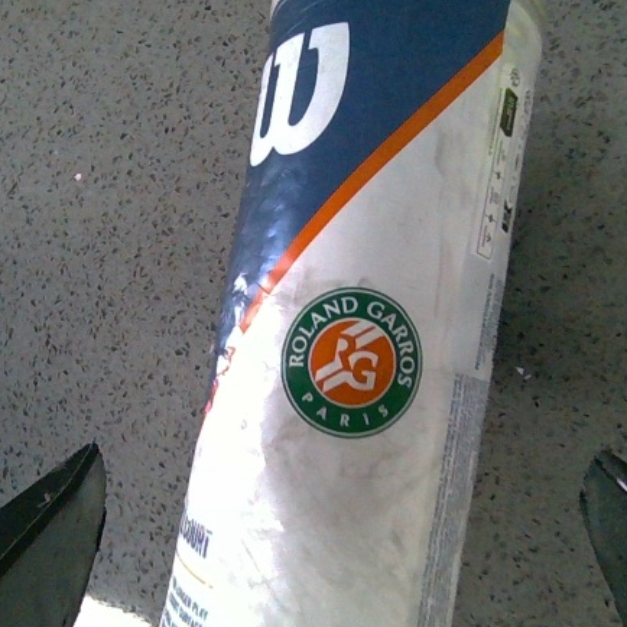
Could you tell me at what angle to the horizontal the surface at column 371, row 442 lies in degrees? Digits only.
22
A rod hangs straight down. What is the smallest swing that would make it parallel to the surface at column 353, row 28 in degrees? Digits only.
84
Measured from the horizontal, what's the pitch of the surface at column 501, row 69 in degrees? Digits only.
46
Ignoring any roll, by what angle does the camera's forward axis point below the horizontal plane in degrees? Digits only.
73
